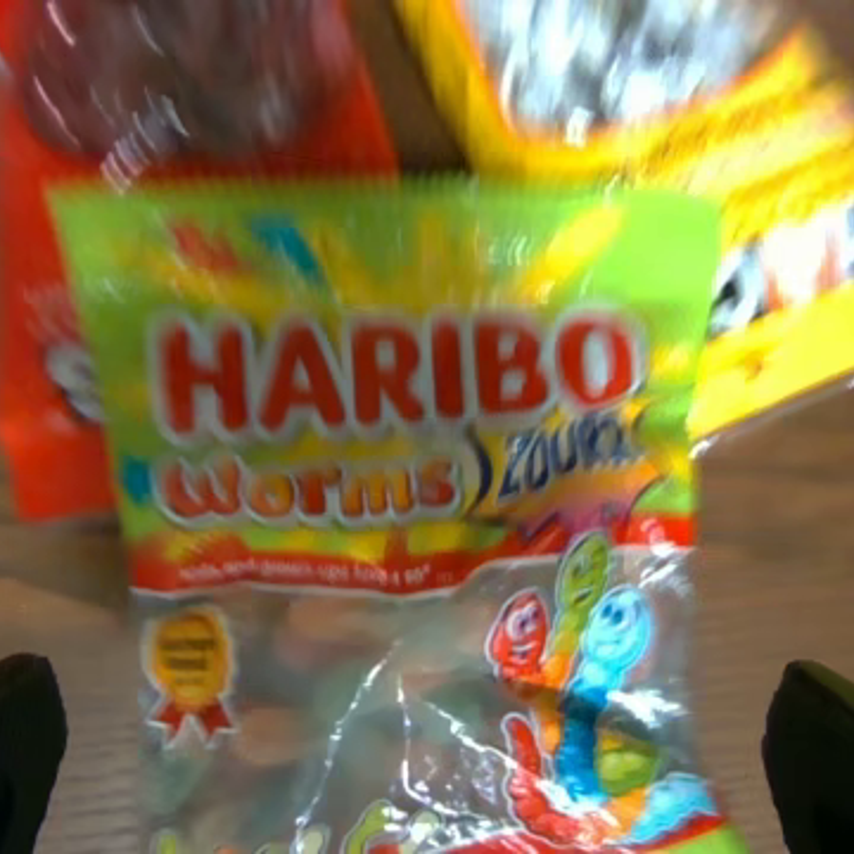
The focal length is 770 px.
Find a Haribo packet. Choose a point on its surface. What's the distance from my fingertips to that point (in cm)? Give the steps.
Where the fingertips would meet: at (401, 702), depth ≈ 9.5 cm
Haribo packet: at (399, 357), depth ≈ 16.5 cm
Forward = object depth - fingertip depth = 16.5 - 9.5 = 7.0 cm
Right of the fingertips ≈ -0.1 cm
Down from the fingertips ≈ -4.9 cm
Total distance = √(forward² + right² + down²) = √(7.0² + (-0.1)² + (-4.9)²) = 8.5 cm
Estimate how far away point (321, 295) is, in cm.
16.1
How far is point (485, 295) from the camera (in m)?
0.169
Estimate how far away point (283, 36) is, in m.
0.167
